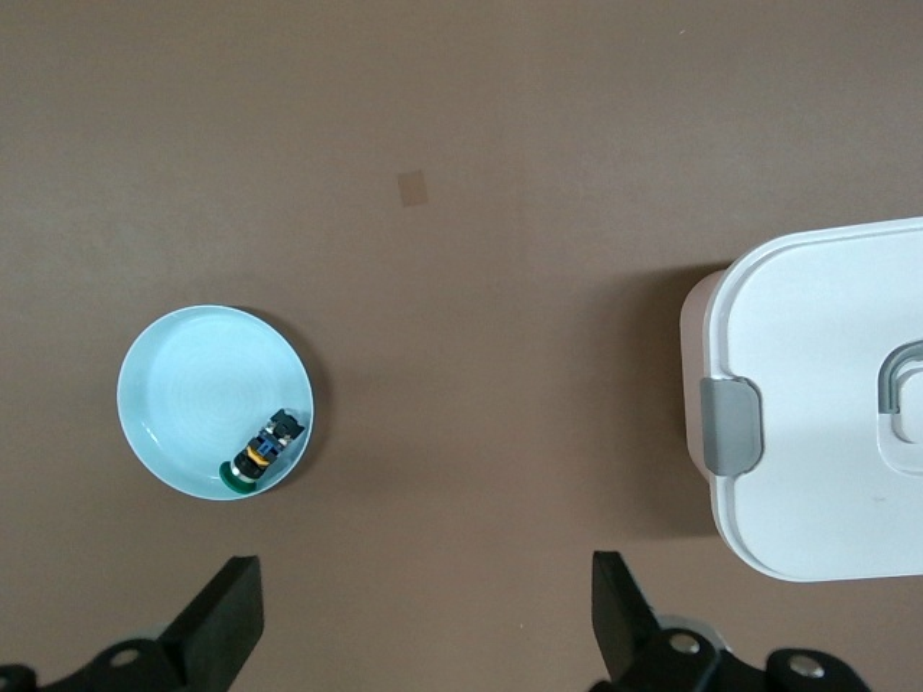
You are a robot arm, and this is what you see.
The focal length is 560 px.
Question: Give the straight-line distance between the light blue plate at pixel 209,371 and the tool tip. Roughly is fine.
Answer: About 44 cm

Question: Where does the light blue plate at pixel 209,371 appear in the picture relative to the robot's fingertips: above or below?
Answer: Above

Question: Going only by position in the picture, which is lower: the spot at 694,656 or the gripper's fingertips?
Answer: The spot at 694,656

